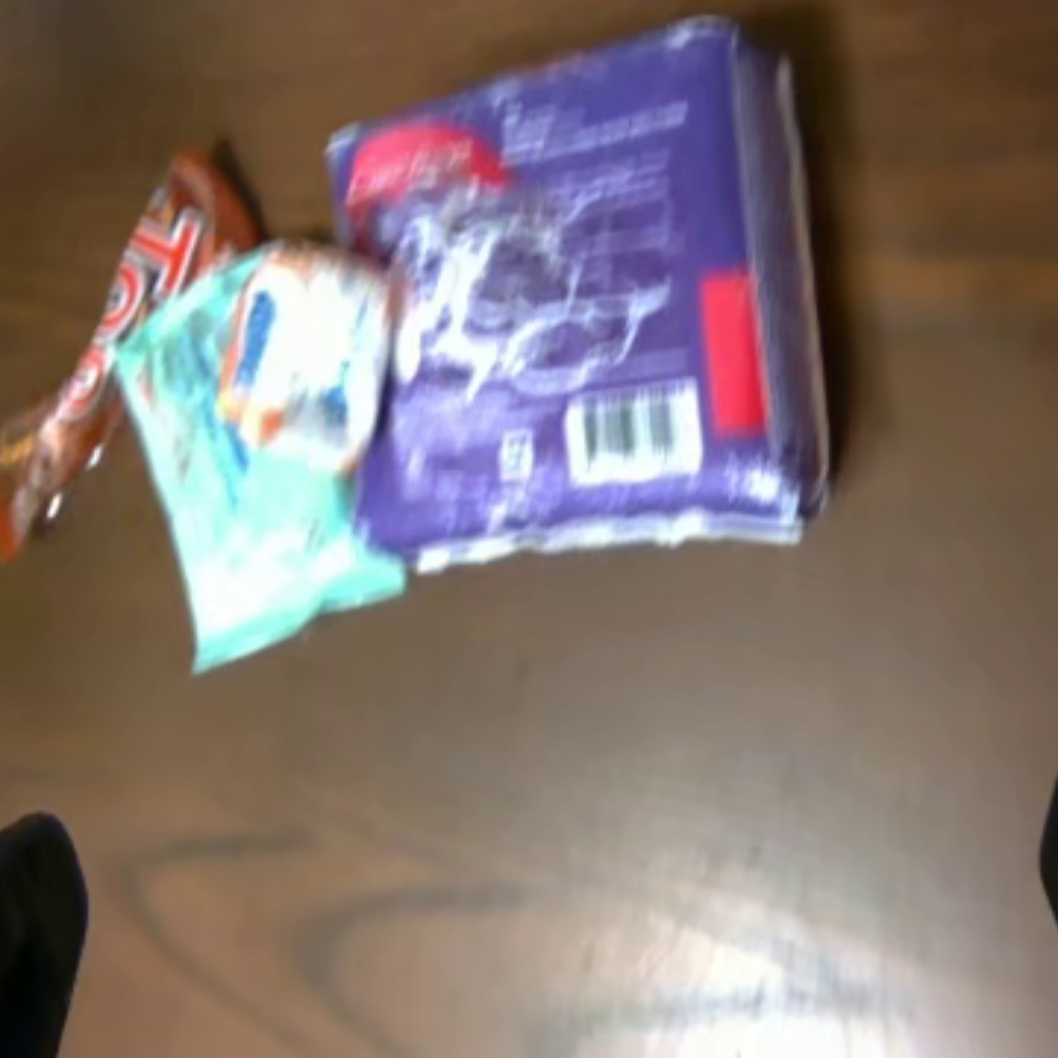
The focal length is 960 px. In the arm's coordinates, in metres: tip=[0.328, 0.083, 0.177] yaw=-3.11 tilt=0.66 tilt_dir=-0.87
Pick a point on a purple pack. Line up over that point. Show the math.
Purple pack: at (580, 195)
Where the gripper would land: (832, 697)
Offset right in the picture ≈ -0.050 m
Offset up in the picture ≈ 0.128 m
Picture right, in the arm's axes = (cos(yaw), sin(yaw)) = (cos(-3.11), sin(-3.11)) = (-1.000, -0.032)
Picture up, in the arm's axes = (-sin(yaw), cos(yaw)) = (0.032, -1.000)
Move = offset right * picture right + offset up * picture up = -0.050 * (-1.000, -0.032) + 0.128 * (0.032, -1.000) = (0.054, -0.126) m
New position = tip + move = (0.328, 0.083) + (0.054, -0.126) = (0.382, -0.043) m
Distance to move = sqrt(0.054^2 + (-0.126)^2) = 0.137 m
Lined up already (within 0.02 m)? 0.137 >= 0.02, so no
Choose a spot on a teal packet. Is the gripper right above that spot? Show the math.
Teal packet: at (254, 362)
Where the gripper would land: (832, 697)
Offset right in the picture ≈ -0.131 m
Offset up in the picture ≈ 0.087 m
Picture right, in the arm's axes = (cos(yaw), sin(yaw)) = (cos(-3.11), sin(-3.11)) = (-1.000, -0.032)
Picture up, in the arm's axes = (-sin(yaw), cos(yaw)) = (0.032, -1.000)
Move = offset right * picture right + offset up * picture up = -0.131 * (-1.000, -0.032) + 0.087 * (0.032, -1.000) = (0.134, -0.083) m
New position = tip + move = (0.328, 0.083) + (0.134, -0.083) = (0.462, 0.000) m
Distance to move = sqrt(0.134^2 + (-0.083)^2) = 0.158 m
Lined up (within 0.02 m)? 0.158 >= 0.02, so no
